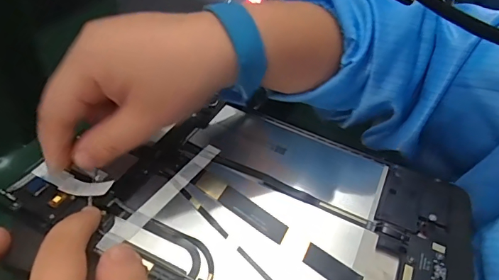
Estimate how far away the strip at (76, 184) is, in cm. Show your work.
Edge pixels: (32, 173), (111, 186)
Physical span ~ 4.6 cm
Span in pixels = sqrt((111 - 32)**2 + (186 - 173)**2) = 80 px
Focal length ~ 400 px
Distance = focal length * physical span / span in pixels = 400 * 4.6 / 80 = 23.0 cm
